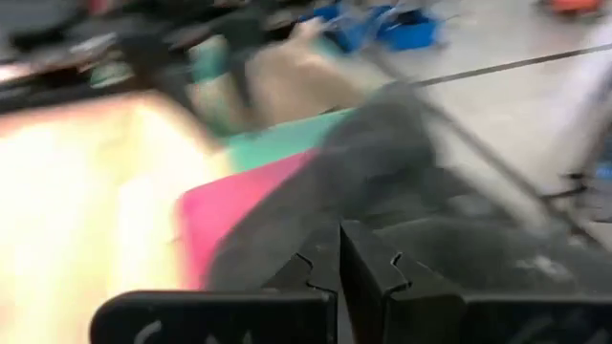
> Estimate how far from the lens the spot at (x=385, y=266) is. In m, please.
Relative to the camera, the spot at (x=385, y=266) sits at a depth of 0.070m.
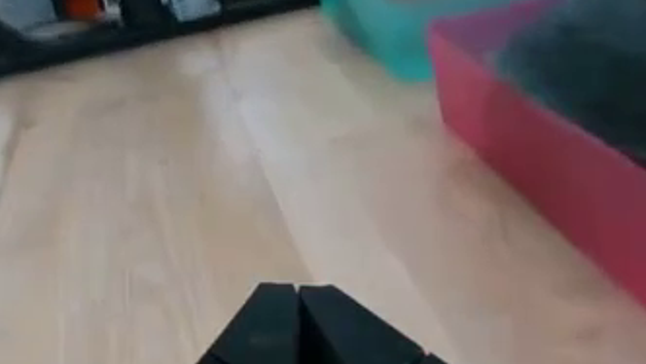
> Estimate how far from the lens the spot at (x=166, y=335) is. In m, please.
Relative to the camera, the spot at (x=166, y=335) sits at a depth of 0.301m.
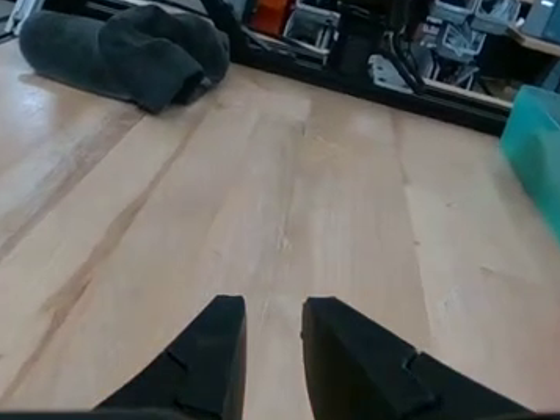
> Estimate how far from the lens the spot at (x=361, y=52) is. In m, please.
Relative to the camera, the spot at (x=361, y=52) sits at a depth of 0.623m.
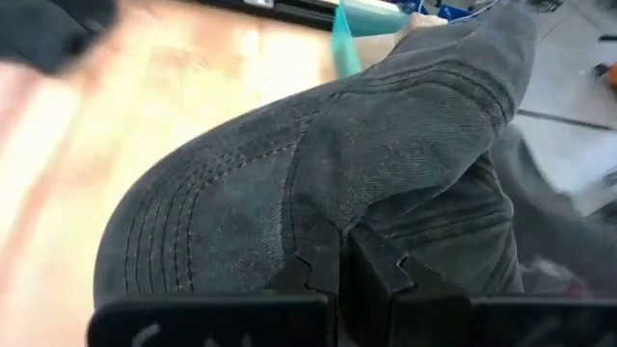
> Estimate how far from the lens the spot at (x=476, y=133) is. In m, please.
Relative to the camera, the spot at (x=476, y=133) sits at a depth of 0.119m.
